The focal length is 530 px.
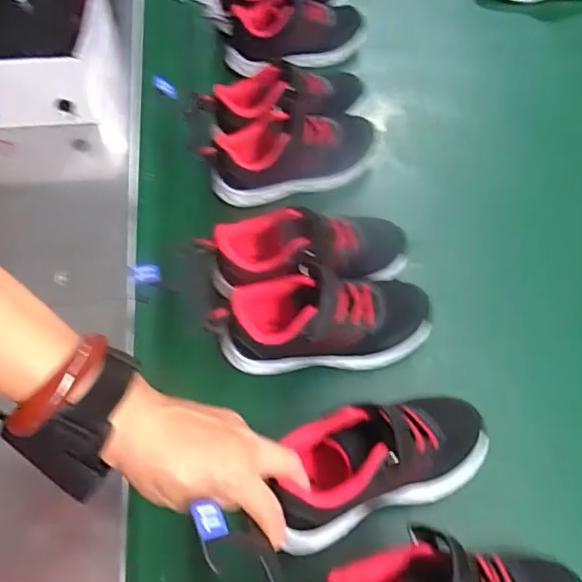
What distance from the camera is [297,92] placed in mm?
597

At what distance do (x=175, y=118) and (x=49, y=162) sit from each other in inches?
7.49

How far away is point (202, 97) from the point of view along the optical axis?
0.598m

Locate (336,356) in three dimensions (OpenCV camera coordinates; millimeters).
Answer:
(42, 61, 489)

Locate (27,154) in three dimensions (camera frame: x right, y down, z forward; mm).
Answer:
(-330, -171, 661)

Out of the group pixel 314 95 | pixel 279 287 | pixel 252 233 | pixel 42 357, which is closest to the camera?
pixel 42 357

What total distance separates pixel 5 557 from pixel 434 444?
1.255 feet

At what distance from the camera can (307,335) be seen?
0.447m

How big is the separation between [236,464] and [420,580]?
0.151 m

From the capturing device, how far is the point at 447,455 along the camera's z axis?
16.57 inches

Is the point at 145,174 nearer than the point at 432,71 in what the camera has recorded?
Yes

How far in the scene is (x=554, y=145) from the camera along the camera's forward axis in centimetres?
73.1

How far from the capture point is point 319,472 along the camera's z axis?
414 millimetres

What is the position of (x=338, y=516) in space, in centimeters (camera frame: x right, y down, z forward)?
(3.4, 16.3, 38.0)

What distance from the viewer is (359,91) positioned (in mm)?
658

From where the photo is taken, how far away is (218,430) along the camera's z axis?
324mm

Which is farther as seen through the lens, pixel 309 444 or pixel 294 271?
pixel 294 271

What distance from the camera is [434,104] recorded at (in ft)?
2.366

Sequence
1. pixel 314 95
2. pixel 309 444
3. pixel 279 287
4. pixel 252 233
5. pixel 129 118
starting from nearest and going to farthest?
pixel 309 444 < pixel 279 287 < pixel 252 233 < pixel 314 95 < pixel 129 118

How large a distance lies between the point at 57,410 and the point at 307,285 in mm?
240

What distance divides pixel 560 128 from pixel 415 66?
0.729 ft

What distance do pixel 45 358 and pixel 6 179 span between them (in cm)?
51.5

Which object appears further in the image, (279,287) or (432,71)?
(432,71)
